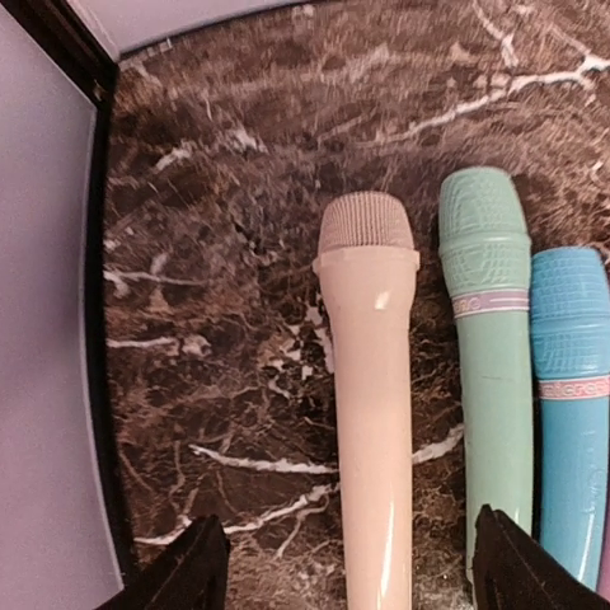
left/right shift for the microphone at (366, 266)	Right: 0.8 centimetres.
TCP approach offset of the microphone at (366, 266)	11.4 centimetres.
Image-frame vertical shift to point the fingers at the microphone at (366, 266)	Up.
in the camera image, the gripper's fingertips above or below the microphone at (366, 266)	Below.
